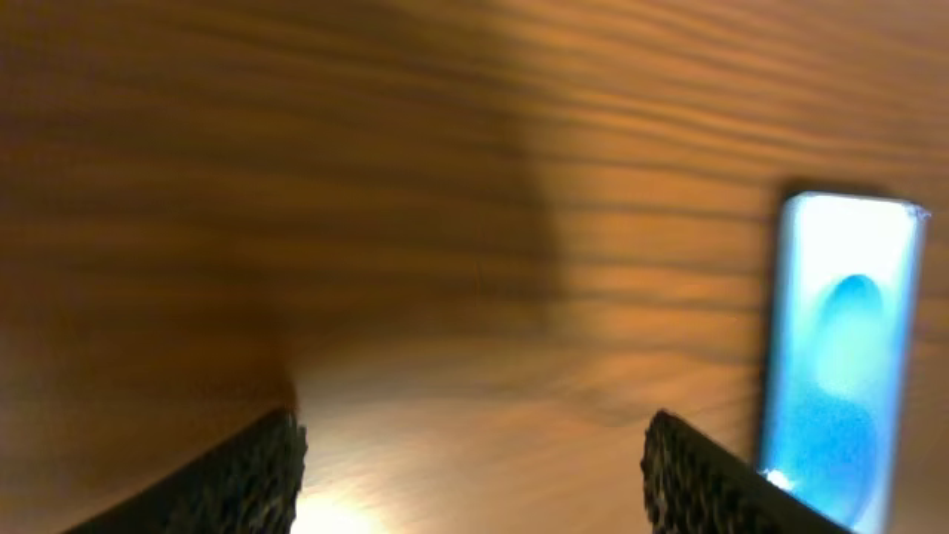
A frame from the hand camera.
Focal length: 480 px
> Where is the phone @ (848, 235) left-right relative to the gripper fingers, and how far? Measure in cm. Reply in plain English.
Centering the tool tip on the phone @ (848, 235) calls for a sideways translation of 13.6 cm to the right.
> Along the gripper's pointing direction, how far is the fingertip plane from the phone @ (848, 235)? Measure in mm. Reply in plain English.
The approach depth from the fingertips to the phone @ (848, 235) is about 91 mm.
